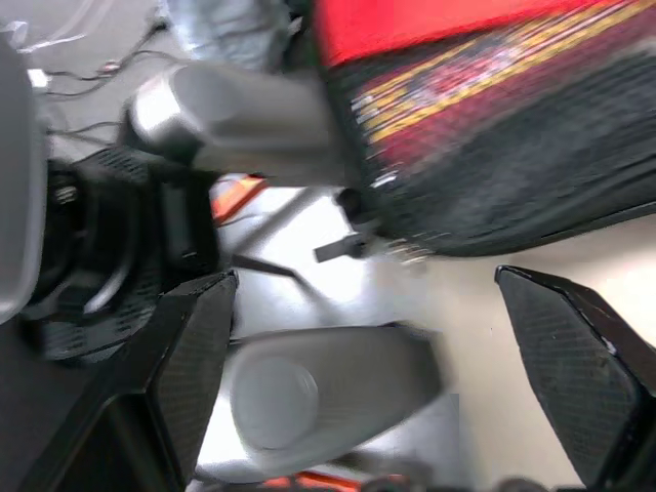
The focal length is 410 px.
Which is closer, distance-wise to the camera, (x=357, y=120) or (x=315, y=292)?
(x=357, y=120)

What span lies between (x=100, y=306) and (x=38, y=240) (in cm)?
7.4

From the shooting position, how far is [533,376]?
0.089 m

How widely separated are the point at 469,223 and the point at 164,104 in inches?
9.30

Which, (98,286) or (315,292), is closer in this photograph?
(98,286)

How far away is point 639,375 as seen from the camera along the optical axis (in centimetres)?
6.1

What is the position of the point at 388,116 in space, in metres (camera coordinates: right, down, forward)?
(0.025, -0.049, 0.154)

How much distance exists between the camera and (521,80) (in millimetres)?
138

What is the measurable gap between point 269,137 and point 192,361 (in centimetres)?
29.3

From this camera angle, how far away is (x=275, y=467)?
0.776 ft

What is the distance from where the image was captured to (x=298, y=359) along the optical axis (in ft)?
0.846

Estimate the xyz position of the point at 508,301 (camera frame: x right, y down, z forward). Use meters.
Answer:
(0.046, 0.014, 0.101)

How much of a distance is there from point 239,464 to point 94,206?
167mm

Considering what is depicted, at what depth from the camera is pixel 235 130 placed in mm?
314

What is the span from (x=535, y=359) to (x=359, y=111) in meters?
0.111

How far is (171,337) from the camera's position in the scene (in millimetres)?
69

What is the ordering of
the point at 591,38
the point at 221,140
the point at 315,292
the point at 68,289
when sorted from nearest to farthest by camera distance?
the point at 591,38, the point at 68,289, the point at 221,140, the point at 315,292

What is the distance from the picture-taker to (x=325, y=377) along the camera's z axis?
26.2 centimetres

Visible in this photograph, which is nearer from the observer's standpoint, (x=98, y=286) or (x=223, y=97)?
(x=98, y=286)

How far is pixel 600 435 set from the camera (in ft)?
0.216

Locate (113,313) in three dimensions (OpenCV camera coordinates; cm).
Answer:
(-11.5, 3.7, 21.9)

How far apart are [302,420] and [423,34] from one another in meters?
0.215

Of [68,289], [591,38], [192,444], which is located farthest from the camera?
[68,289]
